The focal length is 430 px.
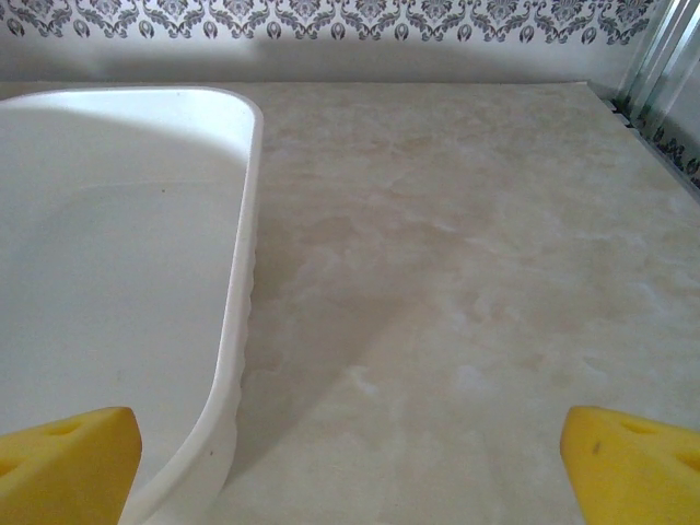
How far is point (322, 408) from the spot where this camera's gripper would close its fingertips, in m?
0.098

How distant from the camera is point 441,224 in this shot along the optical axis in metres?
0.273

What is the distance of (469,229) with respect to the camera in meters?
0.271

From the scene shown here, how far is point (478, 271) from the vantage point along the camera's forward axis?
245 millimetres

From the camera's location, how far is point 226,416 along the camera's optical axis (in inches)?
5.04

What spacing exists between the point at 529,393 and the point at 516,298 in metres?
0.057

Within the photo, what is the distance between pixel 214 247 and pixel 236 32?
0.851 feet

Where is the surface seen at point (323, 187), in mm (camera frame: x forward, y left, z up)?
(297, 19, 55)

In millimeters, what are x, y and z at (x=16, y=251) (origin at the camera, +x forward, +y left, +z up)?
(240, 188, 9)

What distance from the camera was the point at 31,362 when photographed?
0.195 meters

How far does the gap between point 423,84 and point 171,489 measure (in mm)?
407

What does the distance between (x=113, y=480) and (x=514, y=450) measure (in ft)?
0.492

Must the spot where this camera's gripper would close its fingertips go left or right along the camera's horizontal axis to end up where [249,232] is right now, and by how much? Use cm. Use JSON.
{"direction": "left", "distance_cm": 4.0}

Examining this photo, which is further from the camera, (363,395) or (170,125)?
(170,125)

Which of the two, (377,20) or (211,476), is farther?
(377,20)

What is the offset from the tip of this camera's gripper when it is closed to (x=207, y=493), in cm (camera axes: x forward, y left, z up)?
(5.4, 5.0, -4.3)

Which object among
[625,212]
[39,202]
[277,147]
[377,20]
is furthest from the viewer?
[377,20]

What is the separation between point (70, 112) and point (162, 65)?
7.77 inches

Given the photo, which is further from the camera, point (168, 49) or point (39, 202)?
point (168, 49)

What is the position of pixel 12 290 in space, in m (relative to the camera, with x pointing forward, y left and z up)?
(0.223, 0.177, -0.012)

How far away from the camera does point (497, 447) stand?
176 mm

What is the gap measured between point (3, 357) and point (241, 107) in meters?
0.171

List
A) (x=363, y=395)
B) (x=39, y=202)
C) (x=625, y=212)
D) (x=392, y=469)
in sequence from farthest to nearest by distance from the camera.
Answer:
(x=625, y=212)
(x=39, y=202)
(x=363, y=395)
(x=392, y=469)

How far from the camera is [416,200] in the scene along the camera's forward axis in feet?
0.950

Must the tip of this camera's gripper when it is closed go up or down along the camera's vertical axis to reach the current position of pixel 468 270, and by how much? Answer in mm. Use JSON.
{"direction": "up", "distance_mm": 33}

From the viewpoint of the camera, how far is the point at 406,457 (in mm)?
172

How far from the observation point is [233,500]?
0.526ft
